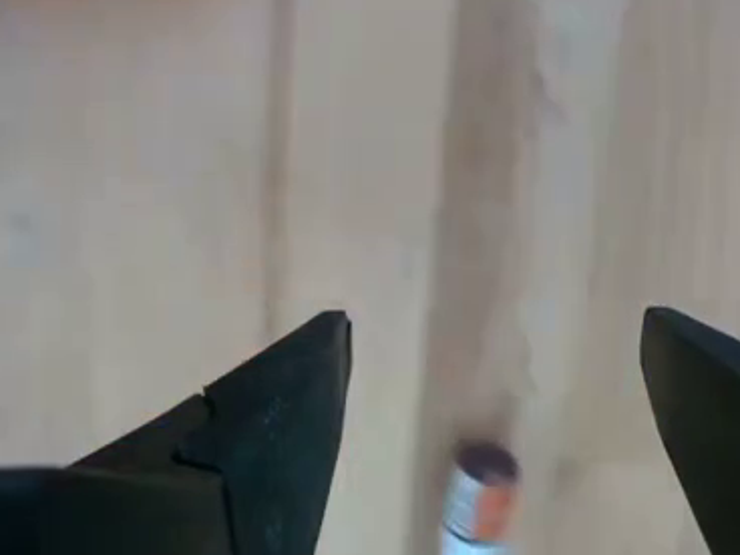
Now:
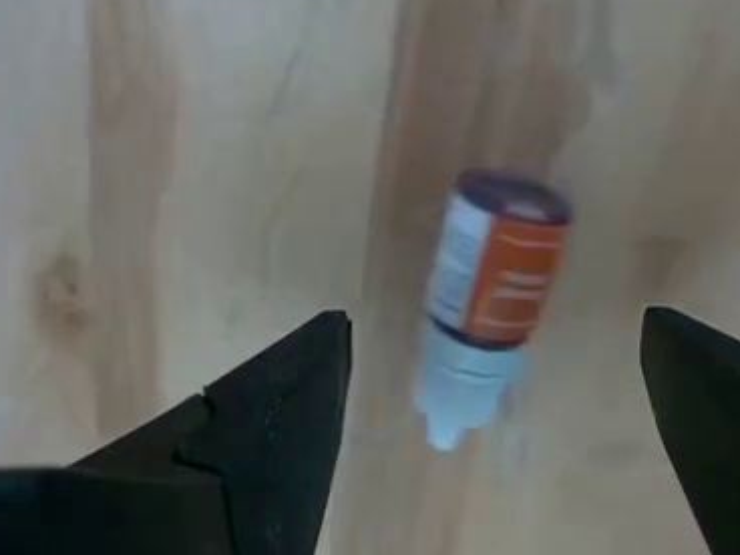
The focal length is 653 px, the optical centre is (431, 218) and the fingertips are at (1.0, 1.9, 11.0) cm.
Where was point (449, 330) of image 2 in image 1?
[461, 539]
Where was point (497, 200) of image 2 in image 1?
[480, 473]
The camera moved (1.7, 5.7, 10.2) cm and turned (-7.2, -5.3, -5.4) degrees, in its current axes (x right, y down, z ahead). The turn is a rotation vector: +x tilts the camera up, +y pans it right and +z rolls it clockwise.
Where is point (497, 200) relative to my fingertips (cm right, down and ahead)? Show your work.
In image 1: (480, 473)
Lens distortion: small
Corrected for the turn = (480, 473) rotated by (7.2, 5.3, 5.4) degrees = (518, 390)
Parallax in y = 390 - 200 = 190 px
Pixels from centre = 390 - 218 = 172 px
Depth = (focal length × move down - pixels from centre × move ahead) / parallax = (653 × 5.7 - 172 × 10.2) / 190 = (3722.1 - 1754.4) / 190 = 1967.7 / 190 = 10.4 cm
Right of the camera = (x - centre x) × depth / focal length = (497 - 431) × 10.4 / 653 = 1.1 cm
Down from the camera = (y - centre y) × depth / focal length = (200 - 218) × 10.4 / 653 = -0.3 cm
From the fingertips = (right, down, depth) - fingertips = (1.1, -0.3, 10.4) - (1.0, 1.9, 11.0) = (0.1, -2.2, -0.6) cm
Between the fingers? no
